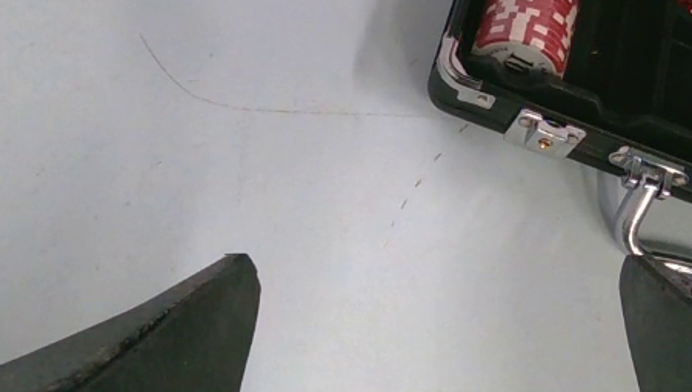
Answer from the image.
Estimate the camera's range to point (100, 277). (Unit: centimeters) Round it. It's 25 cm away.
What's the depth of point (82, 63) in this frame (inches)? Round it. Looks like 11 in.
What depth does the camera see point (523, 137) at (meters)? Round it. About 0.27 m from the camera.
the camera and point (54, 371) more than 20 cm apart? Nope.
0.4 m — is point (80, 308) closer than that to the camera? Yep.
